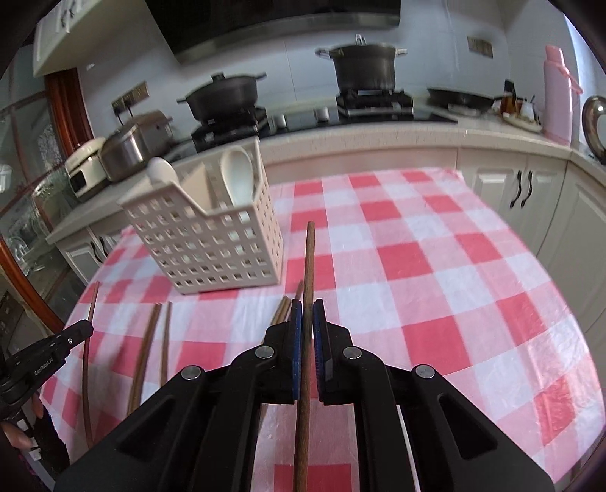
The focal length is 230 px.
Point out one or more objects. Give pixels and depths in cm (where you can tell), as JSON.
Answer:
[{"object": "single chopstick", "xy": [309, 265]}, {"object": "basket", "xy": [212, 242], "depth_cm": 22.1}]

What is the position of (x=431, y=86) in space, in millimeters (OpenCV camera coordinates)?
(588, -759, 769)

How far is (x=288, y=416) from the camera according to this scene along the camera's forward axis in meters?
0.150

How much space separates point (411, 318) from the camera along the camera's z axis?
19.9 centimetres

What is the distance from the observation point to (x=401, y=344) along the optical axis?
0.181 m

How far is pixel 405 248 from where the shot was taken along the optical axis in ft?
0.899

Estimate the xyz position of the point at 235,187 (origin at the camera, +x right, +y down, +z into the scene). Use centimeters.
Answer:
(-7.7, -7.0, 24.7)

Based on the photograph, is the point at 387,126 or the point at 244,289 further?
the point at 387,126

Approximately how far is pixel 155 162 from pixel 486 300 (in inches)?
13.88

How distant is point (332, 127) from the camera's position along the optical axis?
1.534 ft

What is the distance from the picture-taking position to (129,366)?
19.6 cm

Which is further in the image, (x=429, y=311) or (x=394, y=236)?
(x=394, y=236)

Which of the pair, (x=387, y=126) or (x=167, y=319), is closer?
(x=167, y=319)

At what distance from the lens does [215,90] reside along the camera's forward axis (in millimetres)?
512

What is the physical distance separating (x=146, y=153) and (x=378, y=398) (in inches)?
37.26

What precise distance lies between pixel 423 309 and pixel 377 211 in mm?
187

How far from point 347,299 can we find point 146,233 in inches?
8.87

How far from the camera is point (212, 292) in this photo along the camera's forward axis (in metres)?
0.273
